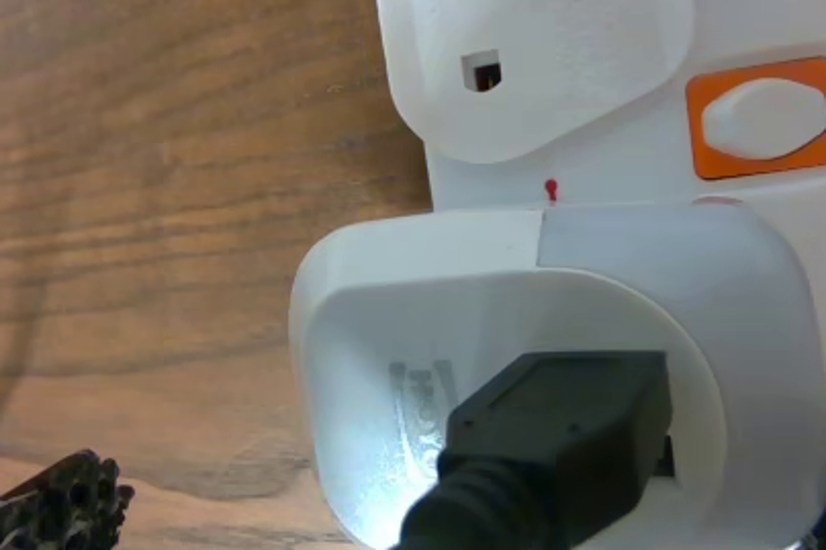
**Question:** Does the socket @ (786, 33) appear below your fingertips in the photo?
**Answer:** no

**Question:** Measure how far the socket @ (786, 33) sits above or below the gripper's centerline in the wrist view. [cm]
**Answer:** up: 6.0

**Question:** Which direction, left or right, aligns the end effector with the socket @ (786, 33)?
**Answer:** right

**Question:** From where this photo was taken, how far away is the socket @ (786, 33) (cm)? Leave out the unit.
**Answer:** 9.3

